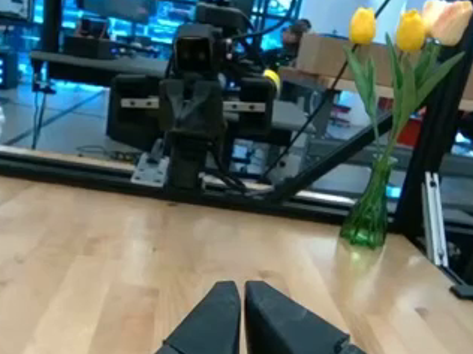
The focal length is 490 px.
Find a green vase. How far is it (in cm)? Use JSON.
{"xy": [364, 224], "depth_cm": 70.6}
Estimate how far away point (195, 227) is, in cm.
67.0
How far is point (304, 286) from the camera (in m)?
0.556
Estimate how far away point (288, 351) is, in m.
0.075
